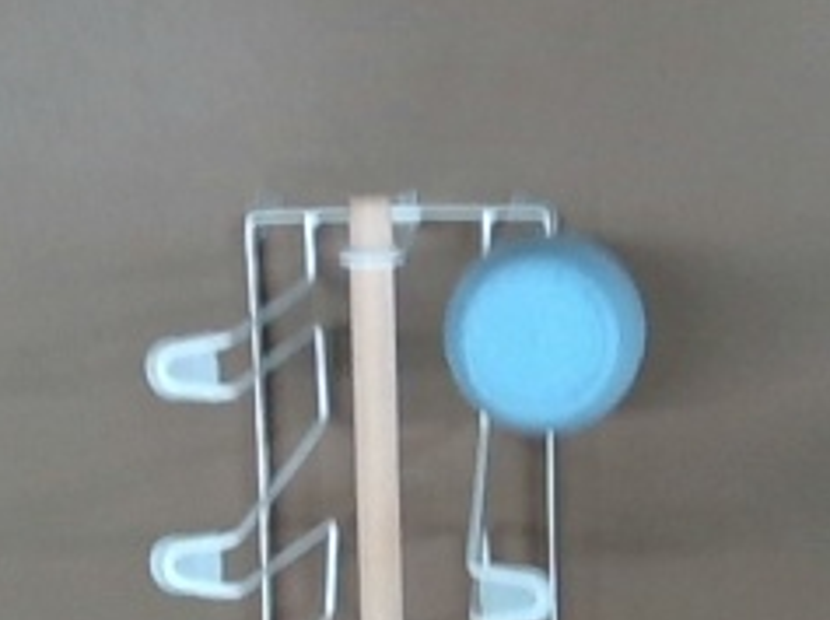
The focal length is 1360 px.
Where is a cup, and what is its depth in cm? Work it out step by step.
Position in the image: (548, 334)
Opposite edges: (446, 336), (646, 336)
Size in pixels = 646 - 446 = 200 px
Actual size ~ 6.7 cm
Distance from the camera = focal length * actual size / size in pixels = 1360 * 6.7 / 200 = 45.6 cm
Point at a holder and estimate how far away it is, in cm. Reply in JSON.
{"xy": [376, 558], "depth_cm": 43.3}
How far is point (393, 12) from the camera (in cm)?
59.0
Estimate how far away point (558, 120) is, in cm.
59.1
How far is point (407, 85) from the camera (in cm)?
59.2
